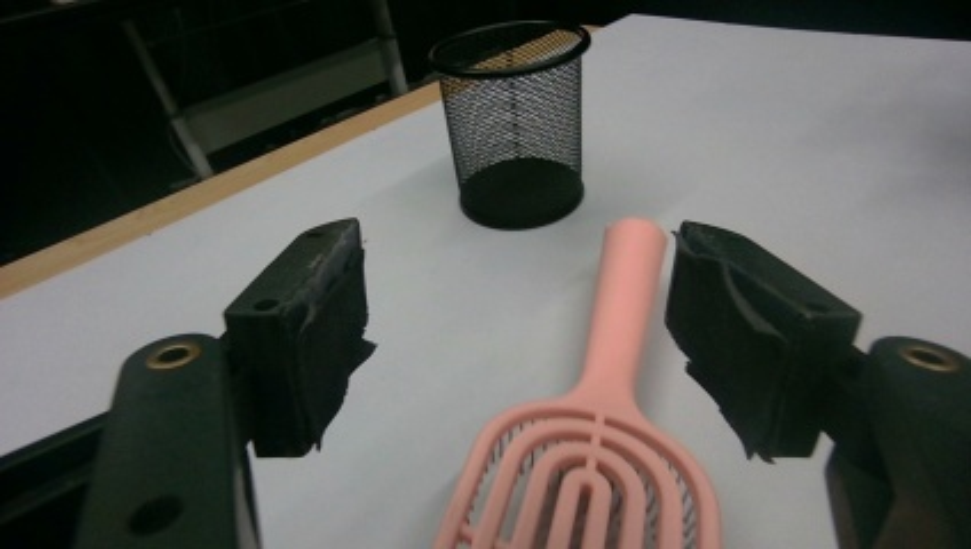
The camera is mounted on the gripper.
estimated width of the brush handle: 24 mm.
